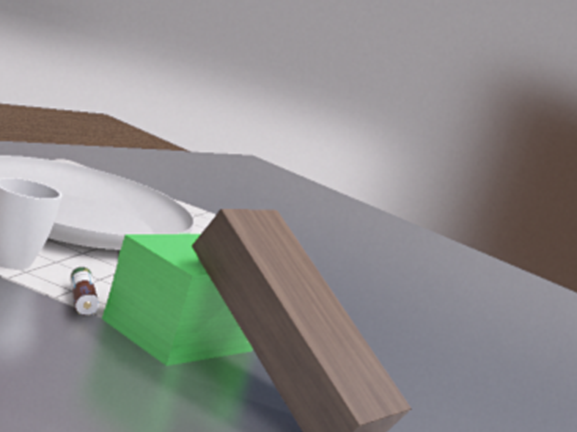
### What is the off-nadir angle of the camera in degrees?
Roughly 77°.

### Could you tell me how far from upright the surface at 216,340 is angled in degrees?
Roughly 0°.

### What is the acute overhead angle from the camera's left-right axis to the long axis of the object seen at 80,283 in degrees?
Roughly 72°.

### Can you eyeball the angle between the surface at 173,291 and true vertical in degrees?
Roughly 0°.

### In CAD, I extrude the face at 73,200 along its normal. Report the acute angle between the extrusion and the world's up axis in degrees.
Roughly 2°.

